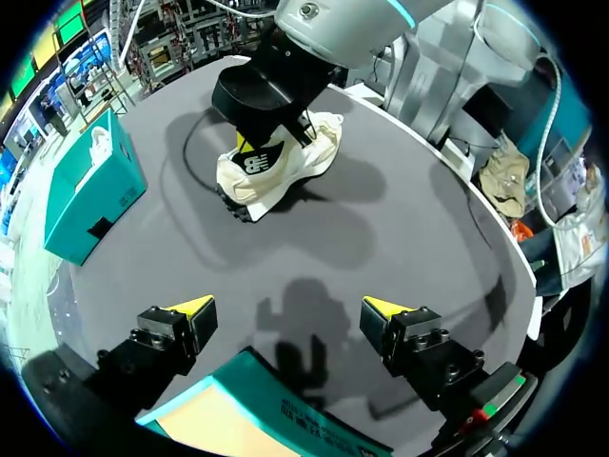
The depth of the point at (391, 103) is 0.707 m.
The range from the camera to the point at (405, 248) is 0.323 m.
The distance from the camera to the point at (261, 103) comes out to 0.141 m.
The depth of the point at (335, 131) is 0.350 m.
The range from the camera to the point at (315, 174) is 0.369 m.
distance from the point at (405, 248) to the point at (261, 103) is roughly 0.320 m
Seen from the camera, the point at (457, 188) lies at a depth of 0.390 m.
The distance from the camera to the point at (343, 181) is 0.377 m.
